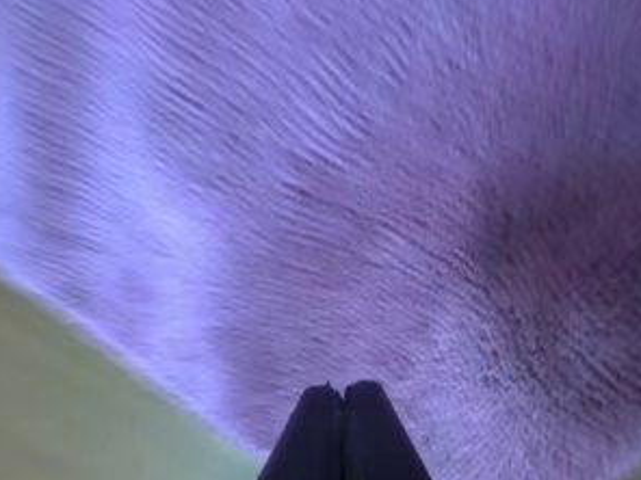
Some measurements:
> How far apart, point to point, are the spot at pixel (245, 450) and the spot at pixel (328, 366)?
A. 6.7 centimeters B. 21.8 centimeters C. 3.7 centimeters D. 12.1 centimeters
C
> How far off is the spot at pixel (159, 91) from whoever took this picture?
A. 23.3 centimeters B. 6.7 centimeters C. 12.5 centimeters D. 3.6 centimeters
C
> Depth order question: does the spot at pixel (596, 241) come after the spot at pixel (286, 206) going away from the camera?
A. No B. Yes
A
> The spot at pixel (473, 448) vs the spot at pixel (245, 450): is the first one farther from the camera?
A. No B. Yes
A
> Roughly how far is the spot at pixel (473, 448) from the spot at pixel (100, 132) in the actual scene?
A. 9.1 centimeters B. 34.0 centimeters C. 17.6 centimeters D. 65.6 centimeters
A
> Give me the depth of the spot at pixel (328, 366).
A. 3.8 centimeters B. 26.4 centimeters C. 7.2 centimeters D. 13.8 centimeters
D
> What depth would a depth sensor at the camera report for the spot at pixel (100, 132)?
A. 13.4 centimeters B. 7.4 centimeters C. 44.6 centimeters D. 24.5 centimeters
A
